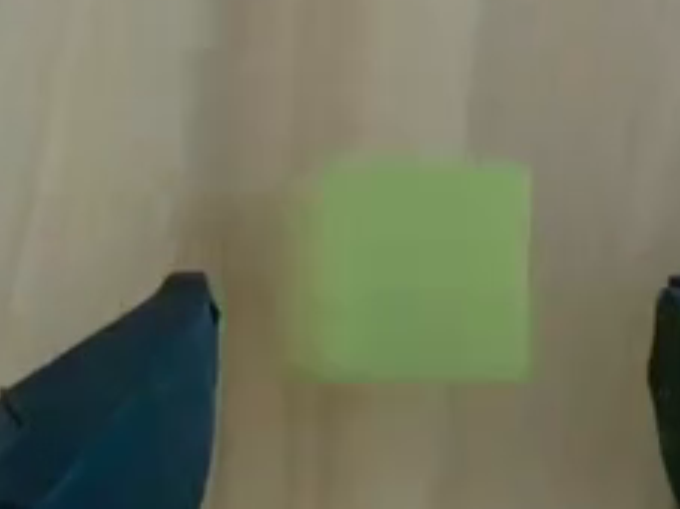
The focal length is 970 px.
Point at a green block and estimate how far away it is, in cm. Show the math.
Pixel: (414, 229)
Edge pixels: (411, 163), (411, 378)
Size in pixels = 378 - 163 = 215 px
Actual size ≈ 2.9 cm
Depth = focal length × actual size / size in pixels = 970 × 2.9 / 215 = 13.1 cm
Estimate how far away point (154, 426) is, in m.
0.081
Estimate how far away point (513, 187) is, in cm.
13.5
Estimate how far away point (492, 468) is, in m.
0.161
